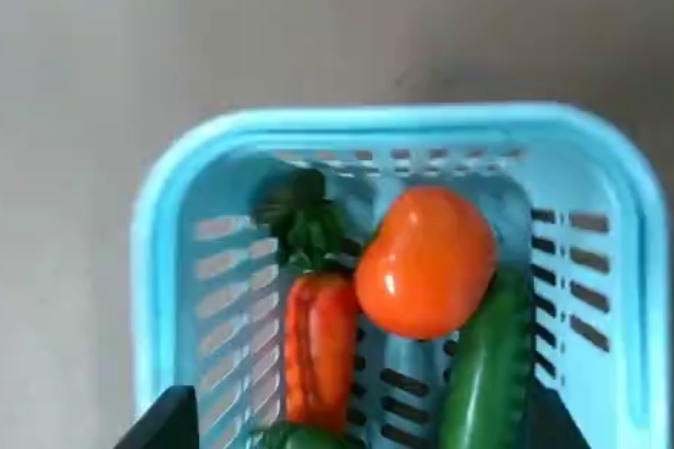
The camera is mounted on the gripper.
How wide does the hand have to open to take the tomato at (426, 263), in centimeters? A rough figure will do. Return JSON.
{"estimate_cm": 7}
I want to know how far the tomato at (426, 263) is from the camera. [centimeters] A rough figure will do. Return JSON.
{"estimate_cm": 28}
